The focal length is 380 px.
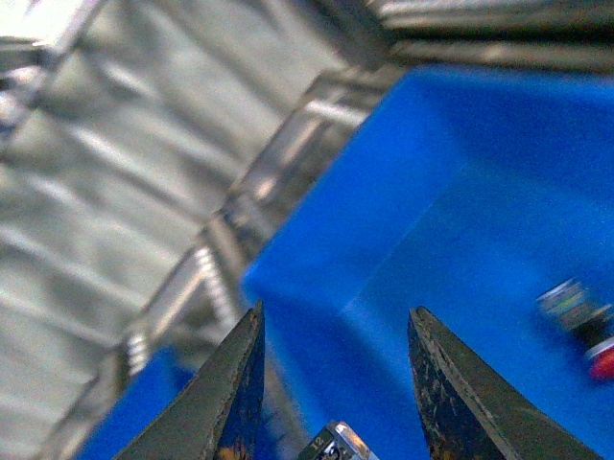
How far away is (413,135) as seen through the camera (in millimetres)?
489

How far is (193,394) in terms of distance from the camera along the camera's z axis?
0.068 metres

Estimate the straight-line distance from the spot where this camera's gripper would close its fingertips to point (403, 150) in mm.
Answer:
430

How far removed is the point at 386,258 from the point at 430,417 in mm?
464

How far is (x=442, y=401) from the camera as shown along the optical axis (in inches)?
3.11

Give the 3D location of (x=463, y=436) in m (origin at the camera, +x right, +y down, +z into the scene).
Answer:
(0.030, 0.038, 0.071)

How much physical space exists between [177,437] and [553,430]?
0.197ft

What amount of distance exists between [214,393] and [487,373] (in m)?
0.052

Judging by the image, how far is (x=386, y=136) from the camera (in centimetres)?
47.9

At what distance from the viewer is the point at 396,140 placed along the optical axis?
19.11 inches

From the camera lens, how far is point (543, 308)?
0.336 metres

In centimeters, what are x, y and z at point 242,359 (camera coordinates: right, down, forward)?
(-1.3, 2.5, 7.6)

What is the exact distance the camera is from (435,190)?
0.529 meters

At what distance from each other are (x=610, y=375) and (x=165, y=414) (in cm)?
33.2

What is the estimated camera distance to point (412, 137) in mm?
489

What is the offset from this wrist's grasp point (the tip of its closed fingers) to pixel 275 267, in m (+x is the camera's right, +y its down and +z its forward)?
(-0.048, 0.020, 0.400)

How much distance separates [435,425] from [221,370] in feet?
0.157

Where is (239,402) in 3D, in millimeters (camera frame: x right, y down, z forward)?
(-12, 31, 70)

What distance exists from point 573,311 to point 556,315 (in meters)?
0.013

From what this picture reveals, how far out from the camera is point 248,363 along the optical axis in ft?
0.250
